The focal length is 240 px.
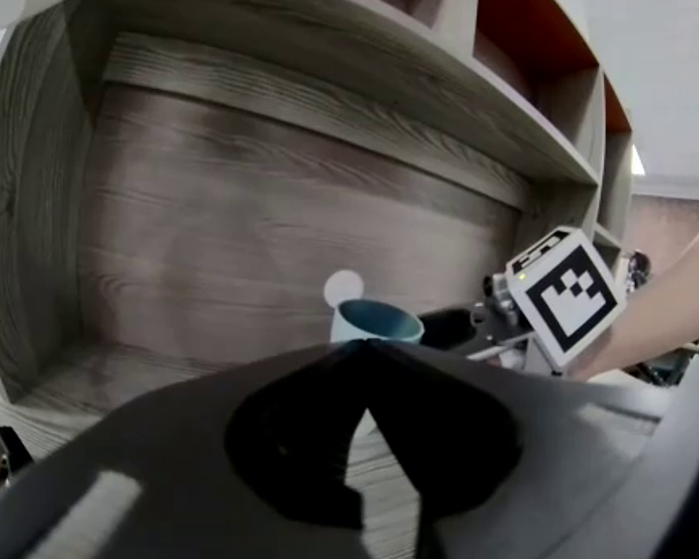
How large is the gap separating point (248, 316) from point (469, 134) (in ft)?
1.079

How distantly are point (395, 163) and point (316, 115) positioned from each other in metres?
0.107

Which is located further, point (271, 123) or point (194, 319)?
point (194, 319)

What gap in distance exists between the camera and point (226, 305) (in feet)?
0.823

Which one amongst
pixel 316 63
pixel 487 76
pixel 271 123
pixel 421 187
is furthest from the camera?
pixel 421 187

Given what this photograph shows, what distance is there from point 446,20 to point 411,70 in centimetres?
6.0

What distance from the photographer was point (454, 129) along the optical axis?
0.228 meters

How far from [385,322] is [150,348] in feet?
0.862

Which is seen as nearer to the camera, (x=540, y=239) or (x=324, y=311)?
(x=324, y=311)

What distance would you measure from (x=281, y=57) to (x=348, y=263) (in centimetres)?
22.5

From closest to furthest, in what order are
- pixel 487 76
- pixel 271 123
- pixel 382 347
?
pixel 382 347, pixel 487 76, pixel 271 123

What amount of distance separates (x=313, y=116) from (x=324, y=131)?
19 millimetres

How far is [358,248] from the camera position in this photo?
0.918 ft

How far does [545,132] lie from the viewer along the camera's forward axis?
0.168 metres

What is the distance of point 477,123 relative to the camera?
0.651ft

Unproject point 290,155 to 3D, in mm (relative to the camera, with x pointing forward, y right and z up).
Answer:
(219, -61, 123)

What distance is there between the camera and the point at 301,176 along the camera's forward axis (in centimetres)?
23.1

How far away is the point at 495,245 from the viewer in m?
0.360

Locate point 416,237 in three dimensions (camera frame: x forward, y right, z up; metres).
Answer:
(0.302, 0.086, 0.052)

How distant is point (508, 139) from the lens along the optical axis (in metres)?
0.211

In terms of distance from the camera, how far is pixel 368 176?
0.253 m

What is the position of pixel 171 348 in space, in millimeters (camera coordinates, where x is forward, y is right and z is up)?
(245, -199, -86)

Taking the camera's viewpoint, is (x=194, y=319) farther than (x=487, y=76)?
Yes
